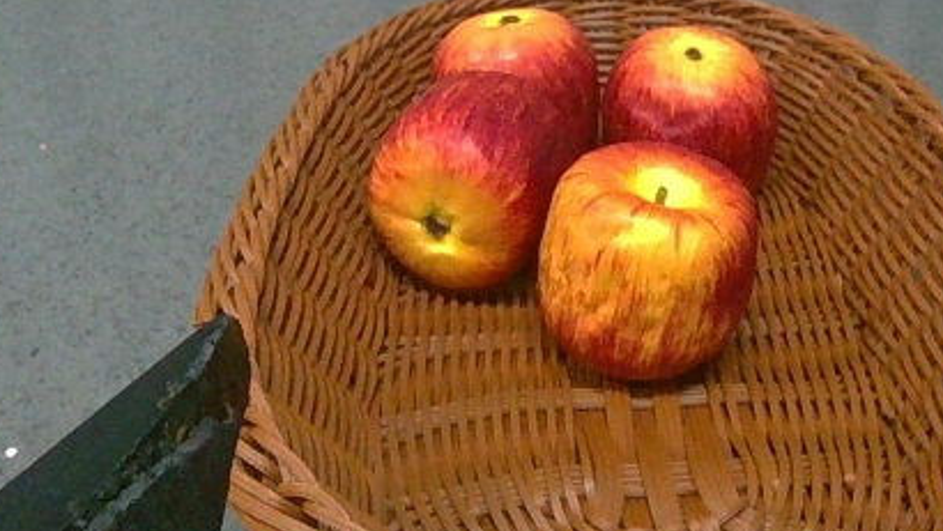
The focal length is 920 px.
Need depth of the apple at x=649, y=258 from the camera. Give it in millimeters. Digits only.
255
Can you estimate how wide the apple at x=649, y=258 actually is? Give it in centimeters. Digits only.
6.3
